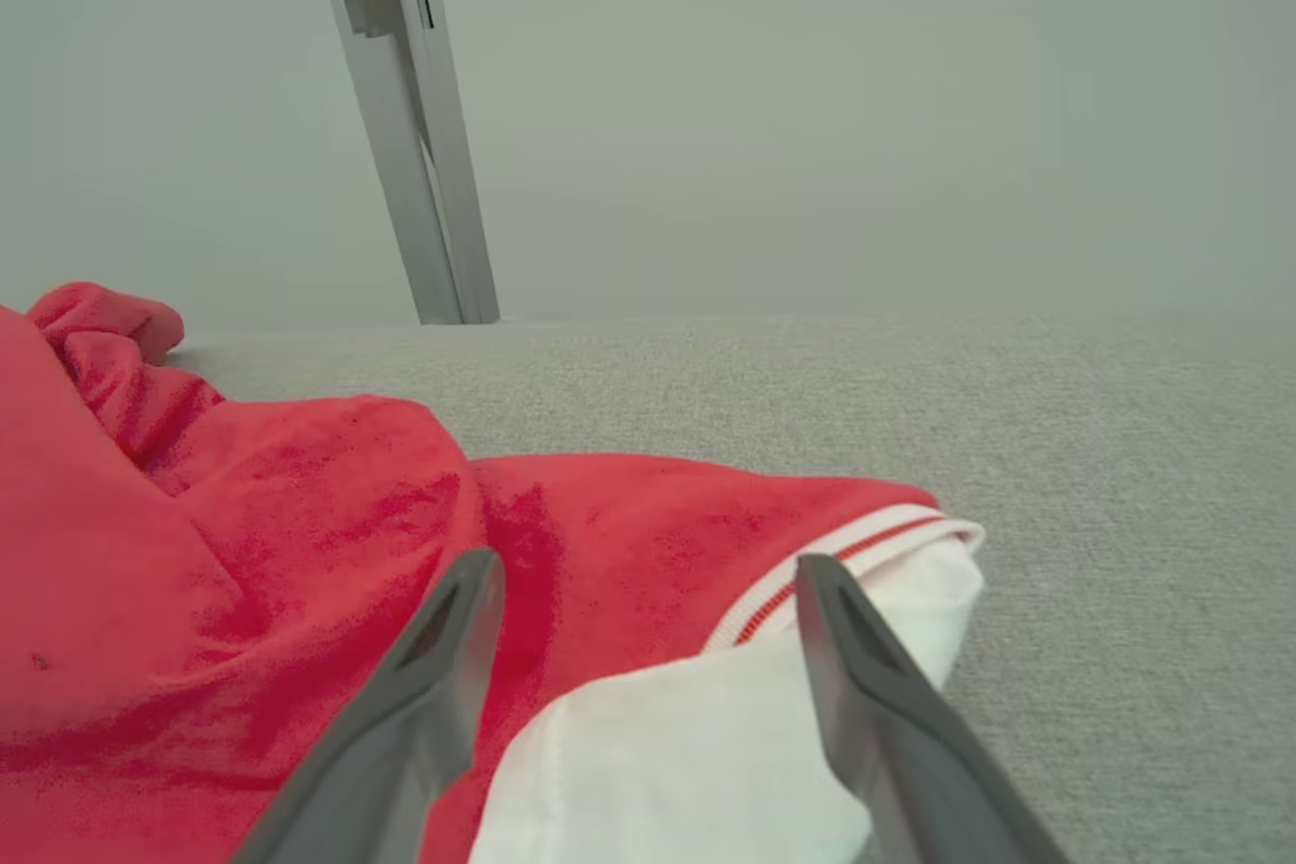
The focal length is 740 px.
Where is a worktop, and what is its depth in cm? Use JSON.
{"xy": [1160, 500], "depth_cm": 22.1}
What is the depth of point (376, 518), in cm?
20.1
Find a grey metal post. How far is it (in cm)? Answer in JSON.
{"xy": [420, 141], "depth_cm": 58.3}
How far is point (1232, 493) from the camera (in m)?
0.22
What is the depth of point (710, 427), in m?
0.26
